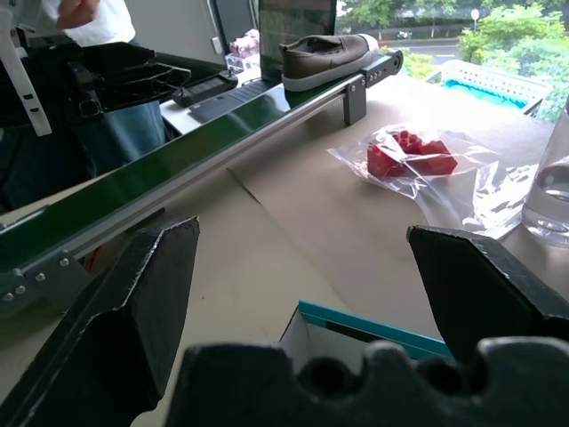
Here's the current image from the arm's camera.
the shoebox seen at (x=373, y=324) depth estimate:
19 centimeters
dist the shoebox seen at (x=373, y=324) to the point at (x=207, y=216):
28 centimeters
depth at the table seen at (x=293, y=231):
38 centimeters
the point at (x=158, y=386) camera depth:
7 centimeters
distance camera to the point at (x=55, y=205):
39 centimeters
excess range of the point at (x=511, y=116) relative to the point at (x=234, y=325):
17 centimeters
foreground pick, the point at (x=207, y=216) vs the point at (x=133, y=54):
The point at (x=133, y=54)
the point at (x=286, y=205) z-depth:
42 centimeters
